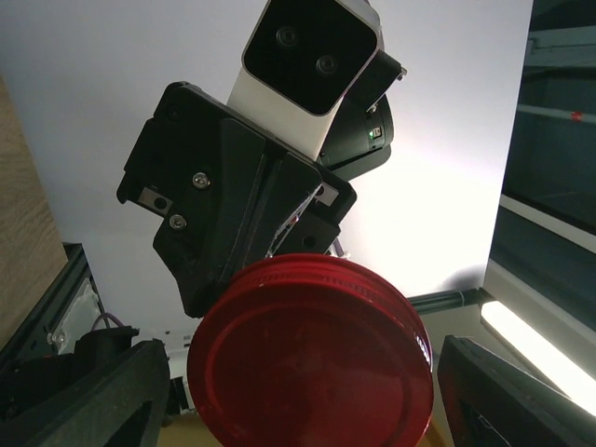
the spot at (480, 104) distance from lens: 30.1 inches
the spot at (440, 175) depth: 32.0 inches
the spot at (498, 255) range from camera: 97.1 inches
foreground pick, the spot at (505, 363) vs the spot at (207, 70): the spot at (505, 363)
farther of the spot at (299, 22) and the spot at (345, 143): the spot at (345, 143)
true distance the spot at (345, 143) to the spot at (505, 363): 7.4 inches
